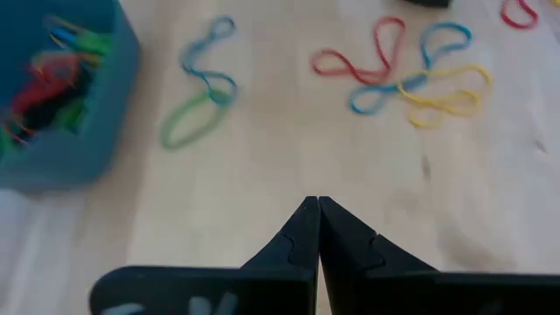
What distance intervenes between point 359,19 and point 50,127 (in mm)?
322

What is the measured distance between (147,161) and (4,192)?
0.448ft

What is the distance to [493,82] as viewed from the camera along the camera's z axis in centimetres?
24.6

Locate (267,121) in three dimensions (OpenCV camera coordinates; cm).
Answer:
(-1.4, -3.6, 25.6)

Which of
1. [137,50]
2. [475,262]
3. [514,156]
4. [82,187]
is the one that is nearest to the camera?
[475,262]

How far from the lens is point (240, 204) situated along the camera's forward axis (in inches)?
8.94

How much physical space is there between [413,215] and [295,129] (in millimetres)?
117

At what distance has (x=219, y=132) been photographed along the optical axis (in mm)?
257

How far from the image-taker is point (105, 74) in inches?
9.48

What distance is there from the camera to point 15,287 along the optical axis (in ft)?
0.726

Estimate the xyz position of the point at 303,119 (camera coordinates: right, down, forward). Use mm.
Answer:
(18, -37, 252)

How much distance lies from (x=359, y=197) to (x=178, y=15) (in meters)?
0.292

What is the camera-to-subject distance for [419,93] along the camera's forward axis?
0.819 ft

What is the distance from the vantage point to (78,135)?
0.689 ft

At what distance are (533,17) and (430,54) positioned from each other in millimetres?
108

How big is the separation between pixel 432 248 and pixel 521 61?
19.4 centimetres

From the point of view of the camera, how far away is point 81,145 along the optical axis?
216mm

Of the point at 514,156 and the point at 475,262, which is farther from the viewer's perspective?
the point at 514,156

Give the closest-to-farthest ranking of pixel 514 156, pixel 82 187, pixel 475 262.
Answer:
pixel 475 262
pixel 514 156
pixel 82 187

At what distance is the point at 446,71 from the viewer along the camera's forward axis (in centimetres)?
25.6

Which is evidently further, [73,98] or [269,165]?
[73,98]

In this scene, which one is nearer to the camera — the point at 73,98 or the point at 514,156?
the point at 514,156

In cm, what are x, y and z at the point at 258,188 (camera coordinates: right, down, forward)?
(-1.9, 2.3, 23.1)
